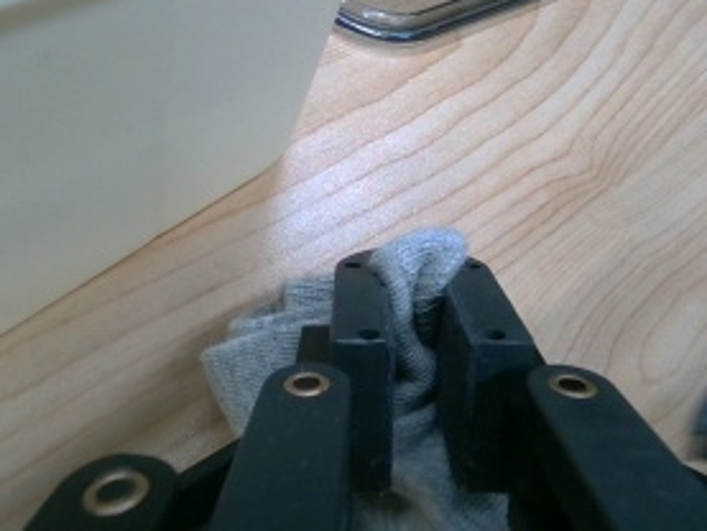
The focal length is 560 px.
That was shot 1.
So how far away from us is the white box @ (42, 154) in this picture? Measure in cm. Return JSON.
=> {"value_cm": 7.5}
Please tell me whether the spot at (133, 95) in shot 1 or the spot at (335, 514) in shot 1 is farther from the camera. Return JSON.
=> {"value": "spot at (133, 95) in shot 1"}
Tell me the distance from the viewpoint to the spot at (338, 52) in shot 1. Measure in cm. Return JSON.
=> {"value_cm": 17.6}
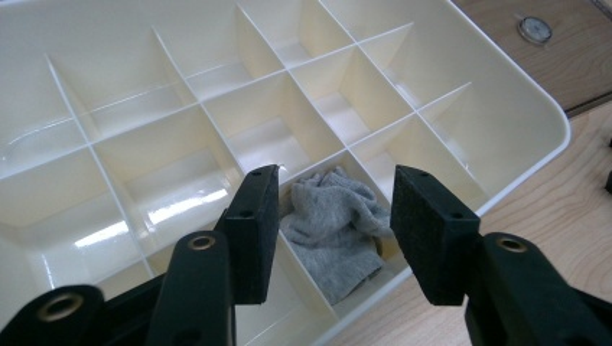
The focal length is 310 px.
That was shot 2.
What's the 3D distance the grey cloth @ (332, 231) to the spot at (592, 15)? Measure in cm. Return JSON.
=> {"value_cm": 46.0}
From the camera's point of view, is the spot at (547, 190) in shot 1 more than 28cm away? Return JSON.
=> {"value": false}
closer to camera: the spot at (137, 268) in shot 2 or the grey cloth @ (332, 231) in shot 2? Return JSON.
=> {"value": "spot at (137, 268) in shot 2"}
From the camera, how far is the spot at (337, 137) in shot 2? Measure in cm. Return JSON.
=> {"value_cm": 17.8}
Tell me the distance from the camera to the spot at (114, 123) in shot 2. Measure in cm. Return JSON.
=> {"value_cm": 20.8}
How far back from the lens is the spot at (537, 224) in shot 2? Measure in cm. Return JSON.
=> {"value_cm": 23.8}
